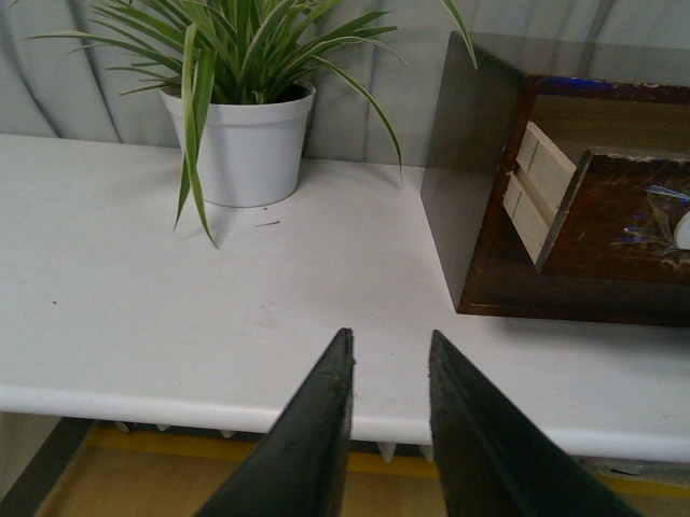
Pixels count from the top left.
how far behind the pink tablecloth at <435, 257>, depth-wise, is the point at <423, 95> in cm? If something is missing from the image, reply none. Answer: none
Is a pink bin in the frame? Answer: no
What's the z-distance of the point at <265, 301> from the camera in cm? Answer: 41.0 cm
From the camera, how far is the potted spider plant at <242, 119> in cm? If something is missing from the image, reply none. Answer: 47.4 cm
